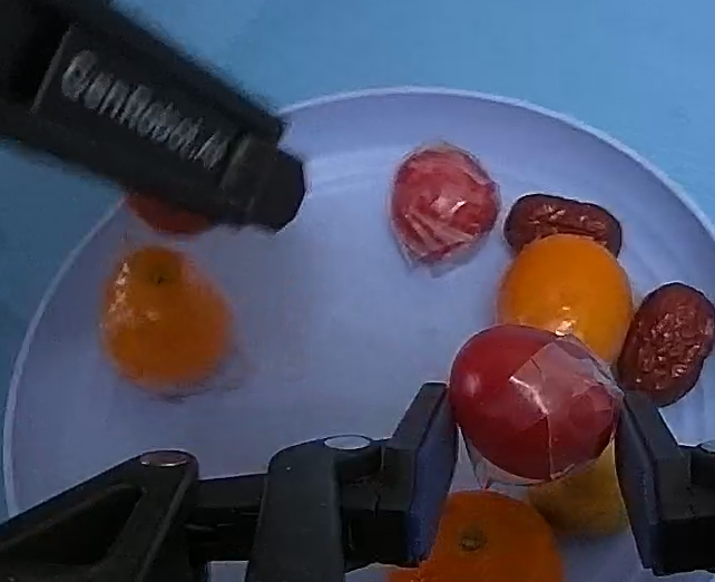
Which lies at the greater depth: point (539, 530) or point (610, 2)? point (610, 2)
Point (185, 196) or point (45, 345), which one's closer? point (185, 196)
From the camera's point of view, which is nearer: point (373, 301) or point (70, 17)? point (70, 17)
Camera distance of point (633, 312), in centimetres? 20.5
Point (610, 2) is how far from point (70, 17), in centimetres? 28.3
